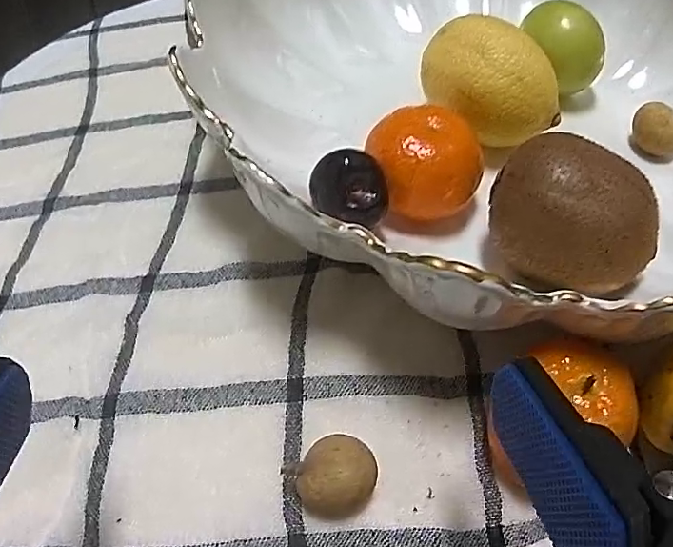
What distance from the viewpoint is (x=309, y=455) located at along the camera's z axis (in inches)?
6.37

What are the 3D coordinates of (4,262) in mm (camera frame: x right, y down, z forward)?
(-136, -1, 215)

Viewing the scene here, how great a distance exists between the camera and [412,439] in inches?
7.19

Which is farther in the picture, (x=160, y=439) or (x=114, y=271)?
(x=114, y=271)

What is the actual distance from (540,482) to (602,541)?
0.022 m

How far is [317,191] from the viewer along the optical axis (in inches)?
7.90

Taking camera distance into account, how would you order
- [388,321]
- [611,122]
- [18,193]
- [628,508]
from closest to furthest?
[628,508]
[388,321]
[18,193]
[611,122]

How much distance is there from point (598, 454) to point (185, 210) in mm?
195

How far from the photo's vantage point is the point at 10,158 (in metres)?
0.254

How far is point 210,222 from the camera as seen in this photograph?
9.28 inches

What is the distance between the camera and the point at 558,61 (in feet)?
0.848

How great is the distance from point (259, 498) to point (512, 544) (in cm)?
7.9

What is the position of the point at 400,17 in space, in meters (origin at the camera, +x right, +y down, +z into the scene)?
(0.040, -0.146, 0.316)

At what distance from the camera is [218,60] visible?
224mm

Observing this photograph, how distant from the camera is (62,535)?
0.152m

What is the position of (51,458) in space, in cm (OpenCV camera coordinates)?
(-8.9, 6.3, 16.7)

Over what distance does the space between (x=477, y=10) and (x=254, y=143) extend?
19.0 centimetres

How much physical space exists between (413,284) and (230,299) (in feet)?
0.270

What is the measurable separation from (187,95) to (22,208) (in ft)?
0.351

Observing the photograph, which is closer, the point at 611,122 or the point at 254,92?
the point at 254,92

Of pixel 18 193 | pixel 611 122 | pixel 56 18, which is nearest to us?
pixel 18 193

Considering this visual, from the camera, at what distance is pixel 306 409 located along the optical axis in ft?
0.616

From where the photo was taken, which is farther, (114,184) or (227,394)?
(114,184)
